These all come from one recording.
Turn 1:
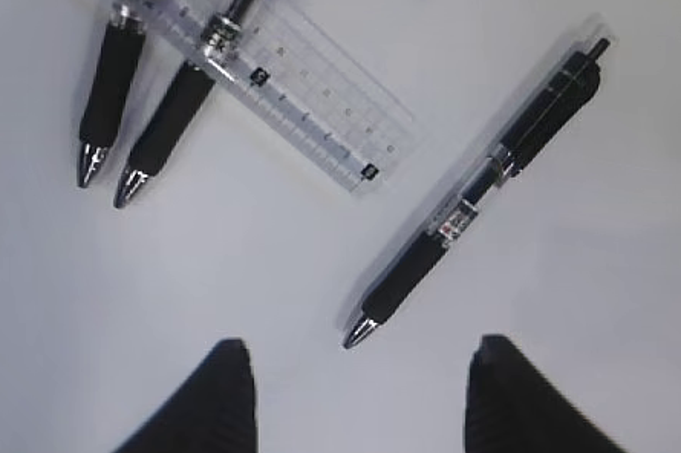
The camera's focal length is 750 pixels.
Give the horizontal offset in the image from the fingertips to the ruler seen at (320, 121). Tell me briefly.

Probably 0.010 meters left.

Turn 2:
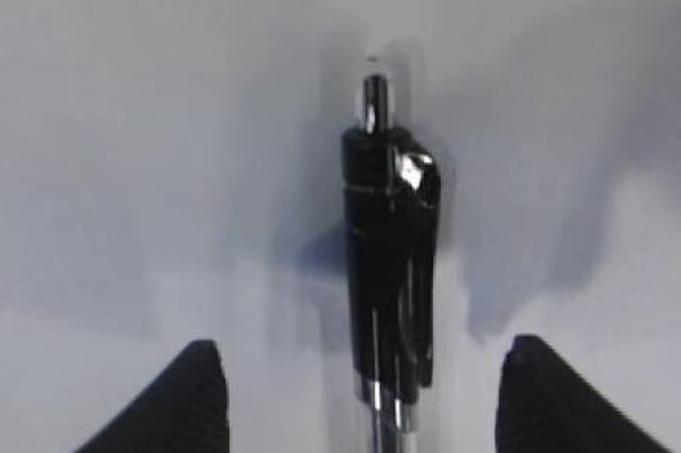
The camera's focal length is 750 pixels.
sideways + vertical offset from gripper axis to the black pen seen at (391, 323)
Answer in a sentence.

Shift 0.006 meters right and 0.003 meters up.

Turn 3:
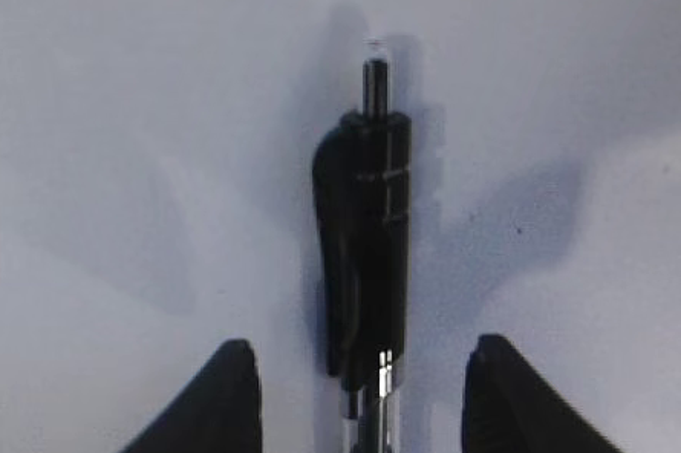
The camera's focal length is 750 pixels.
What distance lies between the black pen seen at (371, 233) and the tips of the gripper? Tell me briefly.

0.021 meters, roughly.

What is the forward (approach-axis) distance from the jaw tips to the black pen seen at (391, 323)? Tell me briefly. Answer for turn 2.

Roughly 0.006 meters.

